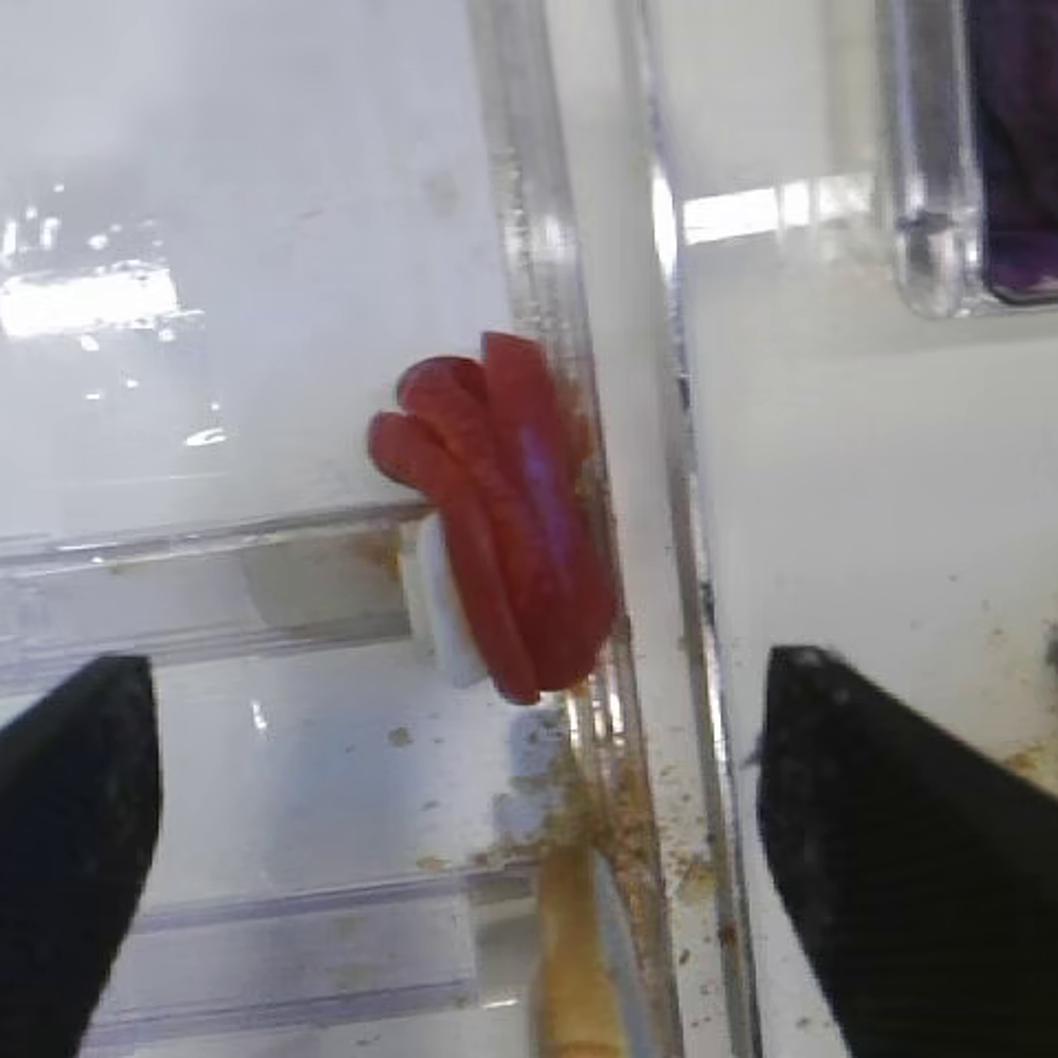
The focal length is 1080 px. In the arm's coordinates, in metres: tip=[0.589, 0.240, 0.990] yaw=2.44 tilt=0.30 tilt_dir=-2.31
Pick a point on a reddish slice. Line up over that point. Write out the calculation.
Reddish slice: at (404, 450)
Going straight down, the gripper lands at: (448, 572)
Offset right in the picture ≈ -0.010 m
Offset up in the picture ≈ 0.026 m
Picture right, in the arm's axes = (cos(yaw), sin(yaw)) = (cos(2.44), sin(2.44)) = (-0.764, 0.645)
Picture up, in the arm's axes = (-sin(yaw), cos(yaw)) = (-0.645, -0.764)
Move = offset right × picture right + offset up × picture up = -0.010 × (-0.764, 0.645) + 0.026 × (-0.645, -0.764) = (-0.009, -0.026) m
New position = tip + move = (0.589, 0.240) + (-0.009, -0.026) = (0.580, 0.214) m
Length of the move = √((-0.009)² + (-0.026)²) = 0.028 m
Lined up already (within 0.02 m)? 0.028 ≥ 0.02, so no
